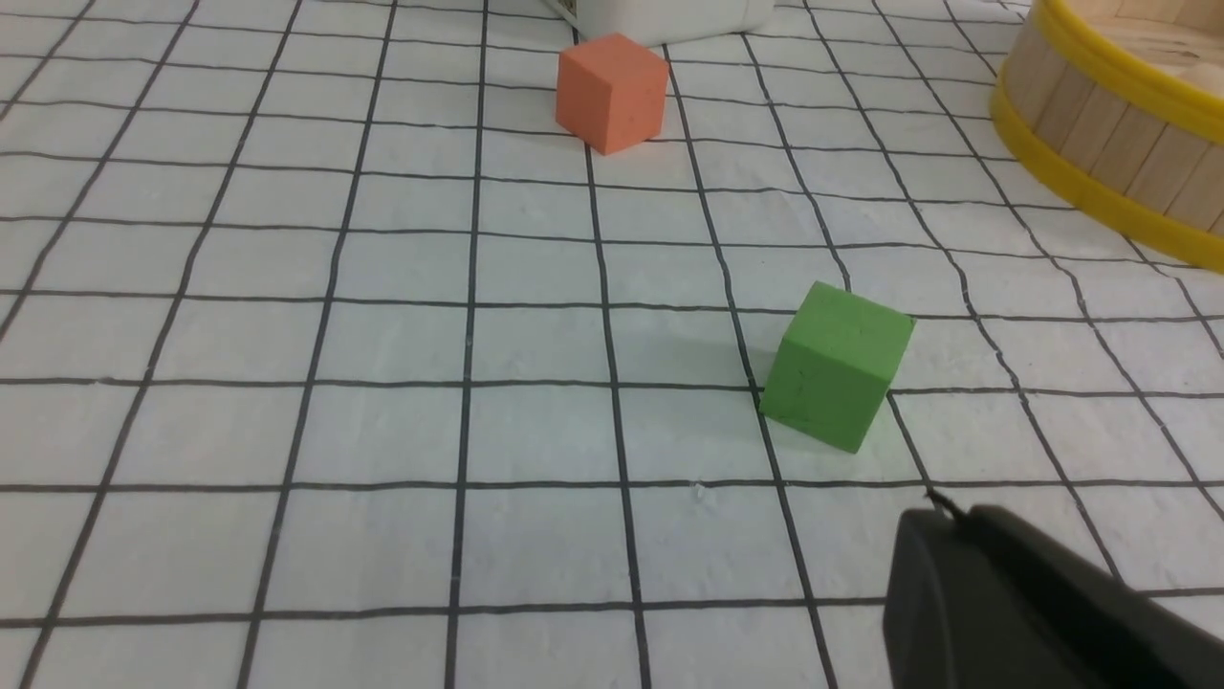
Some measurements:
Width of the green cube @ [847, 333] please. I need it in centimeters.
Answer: About 3.4 cm across.
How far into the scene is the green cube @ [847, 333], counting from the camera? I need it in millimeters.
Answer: 265 mm.
